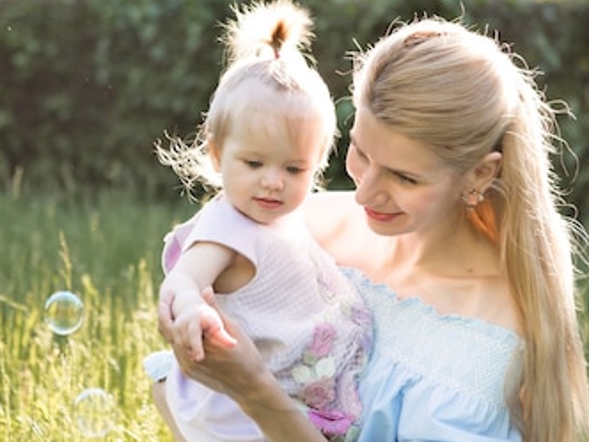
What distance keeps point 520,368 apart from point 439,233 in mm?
299

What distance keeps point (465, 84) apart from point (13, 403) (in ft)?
6.03

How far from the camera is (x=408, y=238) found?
2.72 meters

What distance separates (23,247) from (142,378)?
175 cm

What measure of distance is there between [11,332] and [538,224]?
228 cm

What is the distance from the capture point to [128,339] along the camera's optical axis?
3.97m

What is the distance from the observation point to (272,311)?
247 cm

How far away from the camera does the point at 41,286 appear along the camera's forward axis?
476 cm

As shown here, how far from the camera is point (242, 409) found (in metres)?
2.35

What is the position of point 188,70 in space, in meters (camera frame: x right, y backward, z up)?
(-0.55, -7.71, 0.78)

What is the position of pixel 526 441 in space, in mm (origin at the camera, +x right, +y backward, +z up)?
(384, -2492, -365)

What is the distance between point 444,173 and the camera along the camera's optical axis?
247cm

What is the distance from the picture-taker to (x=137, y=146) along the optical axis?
25.6 feet

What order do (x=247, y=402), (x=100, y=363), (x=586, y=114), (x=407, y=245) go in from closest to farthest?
(x=247, y=402), (x=407, y=245), (x=100, y=363), (x=586, y=114)

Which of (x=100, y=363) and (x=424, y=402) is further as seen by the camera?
(x=100, y=363)

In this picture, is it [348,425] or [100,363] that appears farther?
[100,363]

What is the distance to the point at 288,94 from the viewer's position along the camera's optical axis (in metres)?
2.42

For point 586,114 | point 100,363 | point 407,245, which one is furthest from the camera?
point 586,114

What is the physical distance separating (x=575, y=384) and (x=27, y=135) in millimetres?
5876

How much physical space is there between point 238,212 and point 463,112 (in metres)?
0.41

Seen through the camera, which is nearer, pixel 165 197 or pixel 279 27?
pixel 279 27

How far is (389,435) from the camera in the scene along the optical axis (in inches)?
97.7

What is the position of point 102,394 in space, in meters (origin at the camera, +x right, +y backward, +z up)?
(-0.39, -3.00, -0.35)
